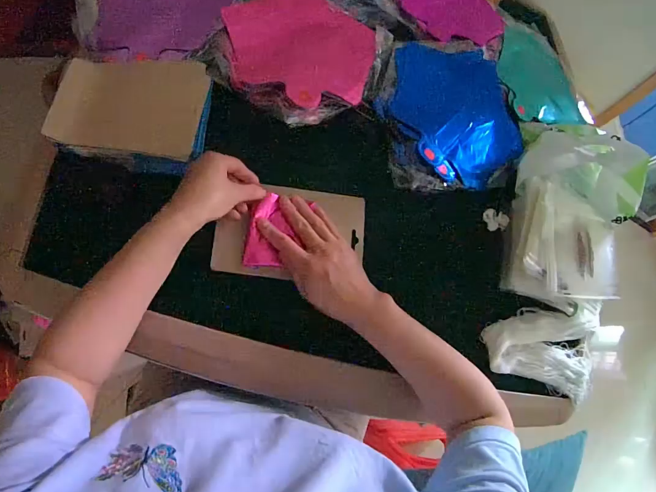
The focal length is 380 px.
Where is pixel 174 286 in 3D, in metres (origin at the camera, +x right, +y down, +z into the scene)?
(-0.178, 0.048, 0.412)

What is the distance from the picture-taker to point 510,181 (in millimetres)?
540

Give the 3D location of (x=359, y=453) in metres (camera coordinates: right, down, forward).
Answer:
(0.038, 0.182, 0.299)

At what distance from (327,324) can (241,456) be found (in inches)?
7.42

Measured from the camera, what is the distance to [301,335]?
1.352 ft

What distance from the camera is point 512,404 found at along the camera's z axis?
49.1 cm

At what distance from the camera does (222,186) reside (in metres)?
0.386

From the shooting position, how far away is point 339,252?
42.6cm

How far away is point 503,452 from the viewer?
0.996 feet

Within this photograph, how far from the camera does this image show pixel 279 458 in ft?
0.882

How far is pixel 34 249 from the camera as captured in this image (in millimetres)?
356

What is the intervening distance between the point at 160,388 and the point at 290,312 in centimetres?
25.7

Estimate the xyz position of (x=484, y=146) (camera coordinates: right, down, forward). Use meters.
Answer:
(0.245, -0.147, 0.526)

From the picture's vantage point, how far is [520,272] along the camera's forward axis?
18.84 inches
